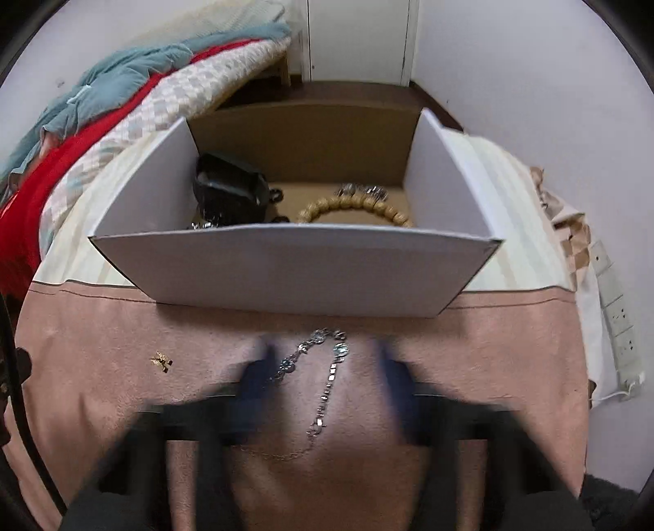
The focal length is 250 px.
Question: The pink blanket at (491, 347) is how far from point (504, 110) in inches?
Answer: They're about 45.5 in apart.

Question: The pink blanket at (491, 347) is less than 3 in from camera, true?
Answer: no

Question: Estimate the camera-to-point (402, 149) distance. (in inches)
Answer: It's roughly 6.5 in from the lens.

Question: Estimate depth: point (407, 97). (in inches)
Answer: It's 58.0 in away.

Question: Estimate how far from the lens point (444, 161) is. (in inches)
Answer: Around 4.5 in.

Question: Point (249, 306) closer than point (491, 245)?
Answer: no

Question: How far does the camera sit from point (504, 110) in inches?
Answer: Close to 27.1 in.

